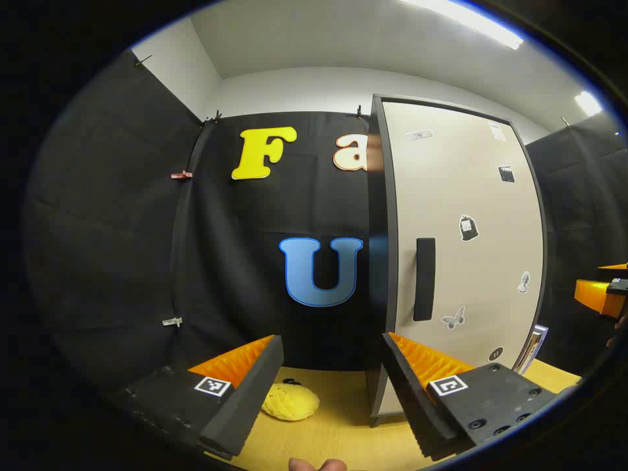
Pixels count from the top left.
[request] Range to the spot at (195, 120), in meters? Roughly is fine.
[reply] Looks like 0.84 m.
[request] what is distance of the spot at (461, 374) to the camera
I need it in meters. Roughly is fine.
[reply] 0.06 m, roughly.
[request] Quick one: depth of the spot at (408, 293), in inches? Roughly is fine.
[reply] 12 in from the camera.
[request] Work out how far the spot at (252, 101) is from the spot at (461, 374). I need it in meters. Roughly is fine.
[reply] It comes to 1.46 m.
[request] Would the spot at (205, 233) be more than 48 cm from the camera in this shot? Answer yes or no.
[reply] Yes.
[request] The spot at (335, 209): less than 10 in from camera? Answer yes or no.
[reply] No.
